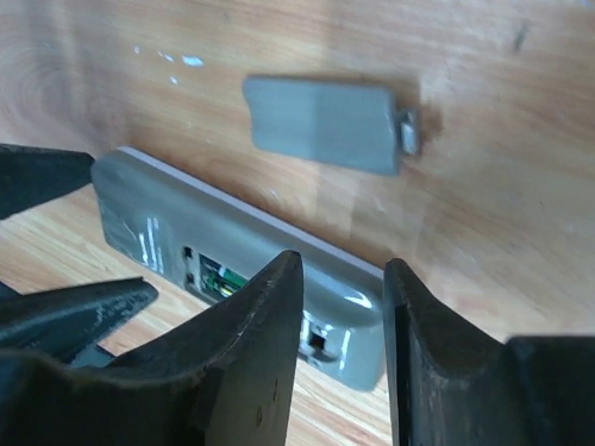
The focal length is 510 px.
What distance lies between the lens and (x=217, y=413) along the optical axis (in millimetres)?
68

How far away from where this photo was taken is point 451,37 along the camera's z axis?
11.5 cm

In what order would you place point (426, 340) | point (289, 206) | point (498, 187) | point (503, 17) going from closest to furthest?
point (426, 340) → point (503, 17) → point (498, 187) → point (289, 206)

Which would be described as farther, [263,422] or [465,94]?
[465,94]

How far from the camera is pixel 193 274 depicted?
0.192 meters

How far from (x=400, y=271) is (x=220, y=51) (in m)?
0.090

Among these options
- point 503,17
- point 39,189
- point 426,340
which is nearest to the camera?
point 426,340

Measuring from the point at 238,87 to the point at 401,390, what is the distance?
4.35 inches

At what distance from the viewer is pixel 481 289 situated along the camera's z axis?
5.74 inches

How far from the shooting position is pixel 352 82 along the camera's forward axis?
13.8cm

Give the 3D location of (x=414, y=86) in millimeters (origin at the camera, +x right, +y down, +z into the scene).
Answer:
(30, -35, 127)

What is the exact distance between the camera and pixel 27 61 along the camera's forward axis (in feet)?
0.750

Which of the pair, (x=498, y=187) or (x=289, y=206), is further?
(x=289, y=206)

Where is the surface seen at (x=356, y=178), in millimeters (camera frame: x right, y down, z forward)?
(18, -13, 153)

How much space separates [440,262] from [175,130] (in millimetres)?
107

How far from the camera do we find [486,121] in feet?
0.393

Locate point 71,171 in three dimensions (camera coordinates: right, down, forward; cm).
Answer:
(-9.1, -2.1, 22.0)

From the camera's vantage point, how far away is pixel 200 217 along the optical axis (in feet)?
0.596

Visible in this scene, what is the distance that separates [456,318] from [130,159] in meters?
0.147

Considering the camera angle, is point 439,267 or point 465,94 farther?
point 439,267

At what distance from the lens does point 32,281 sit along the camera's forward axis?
1.174 ft

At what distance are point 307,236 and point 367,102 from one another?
0.176 ft

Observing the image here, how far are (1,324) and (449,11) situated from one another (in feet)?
0.485
